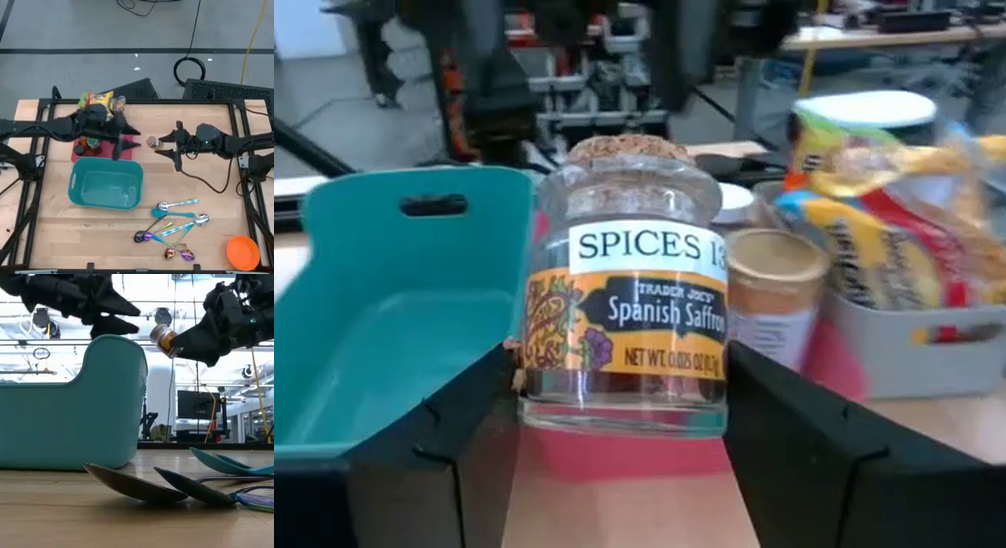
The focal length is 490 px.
In the direction the gripper is pointing, how far off is the tan-lidded jar at (771, 290) (centimetres)? Number only.
15.6
side-to-side offset of the tan-lidded jar at (771, 290) from fingertips
[centimetres] Number only. Count left as positive.
-10.1
